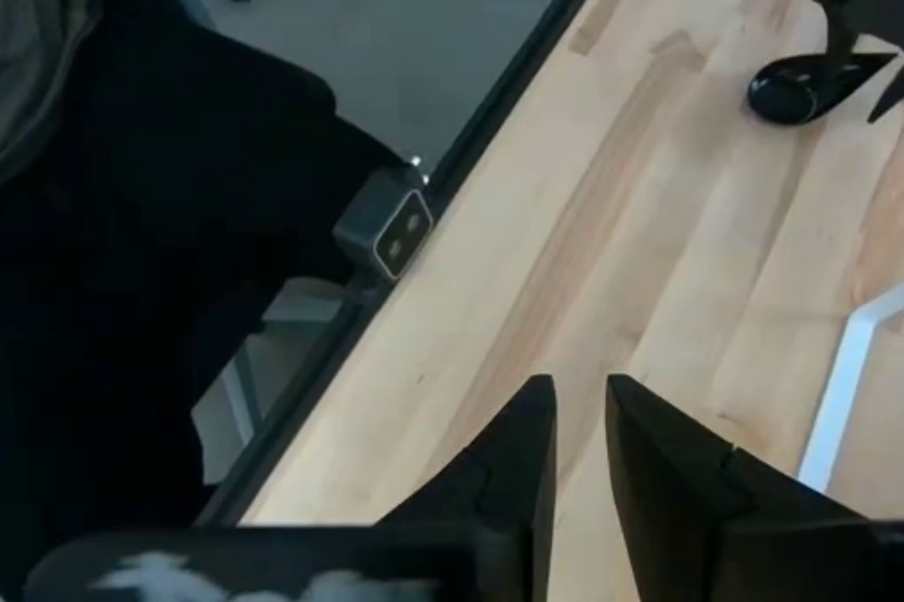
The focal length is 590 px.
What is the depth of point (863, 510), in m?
0.304
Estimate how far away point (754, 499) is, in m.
0.063
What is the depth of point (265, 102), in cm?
60.9
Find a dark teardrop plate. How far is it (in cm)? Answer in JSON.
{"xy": [794, 95], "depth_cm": 37.4}
